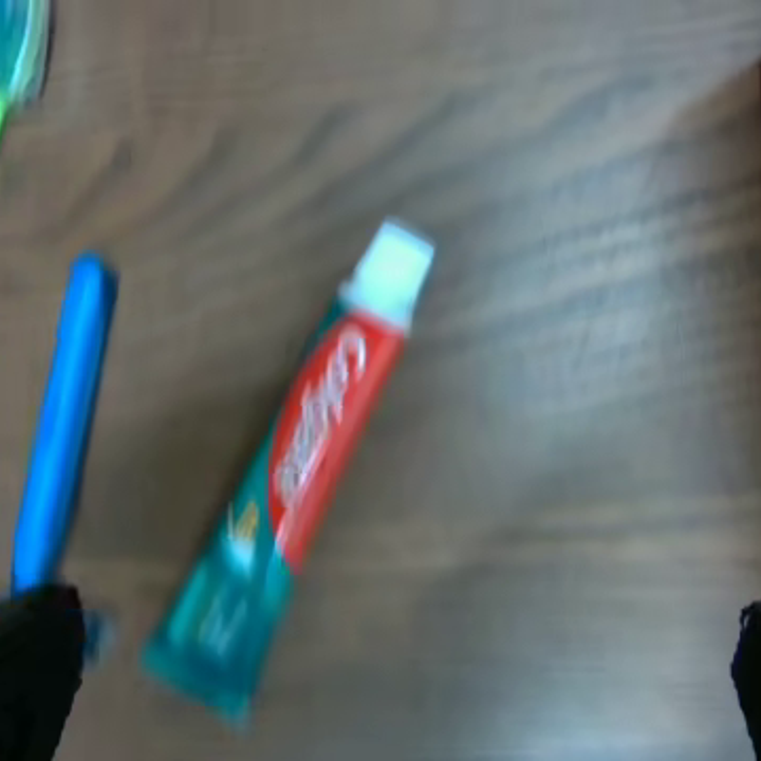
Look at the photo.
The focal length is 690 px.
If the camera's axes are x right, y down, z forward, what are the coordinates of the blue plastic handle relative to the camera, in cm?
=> (-8.7, -2.5, 18.9)
